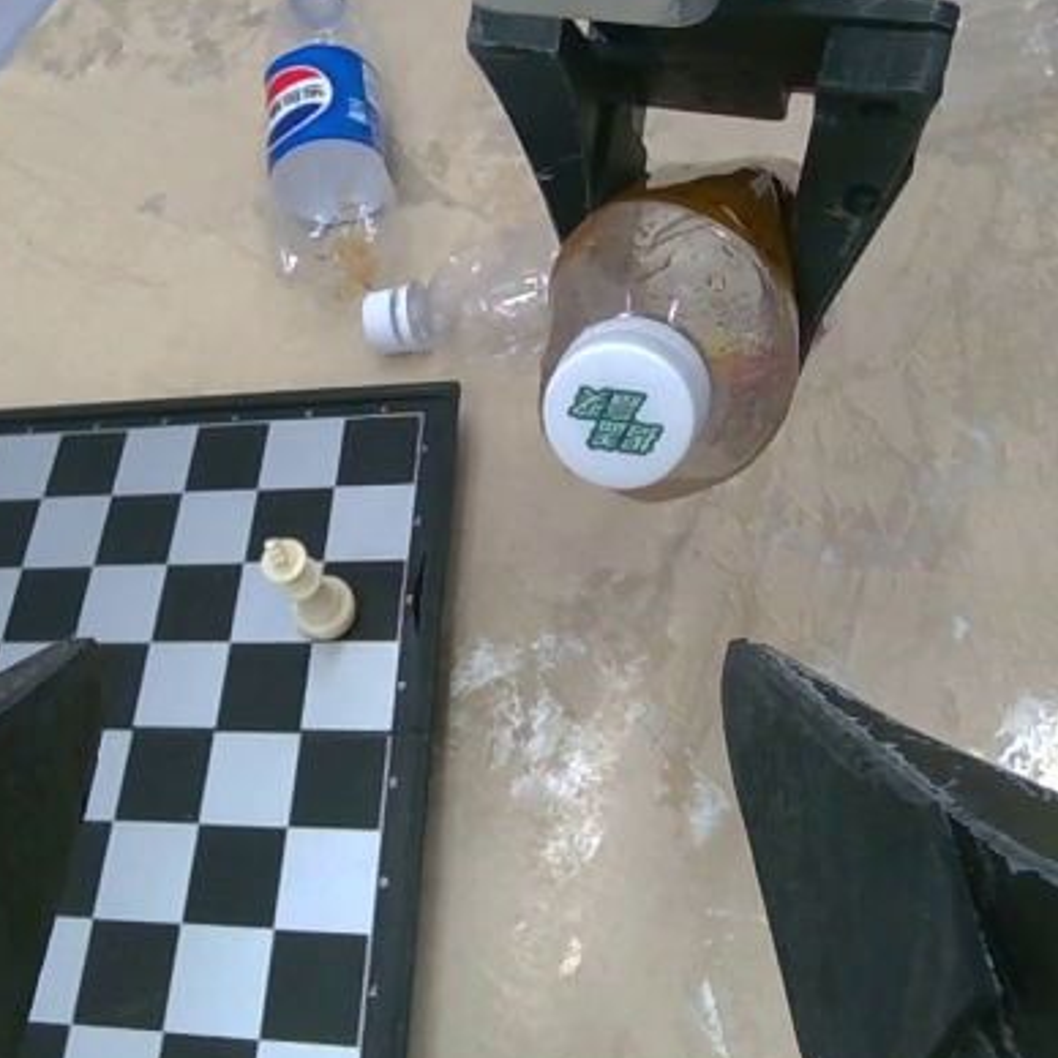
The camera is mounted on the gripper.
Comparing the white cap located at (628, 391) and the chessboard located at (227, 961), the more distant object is the chessboard.
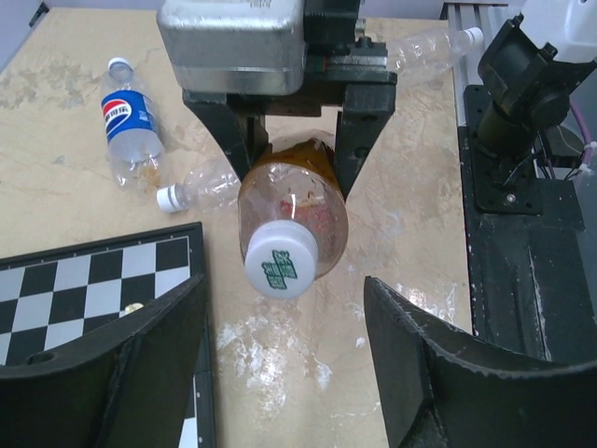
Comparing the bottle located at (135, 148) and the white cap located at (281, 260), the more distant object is the bottle.
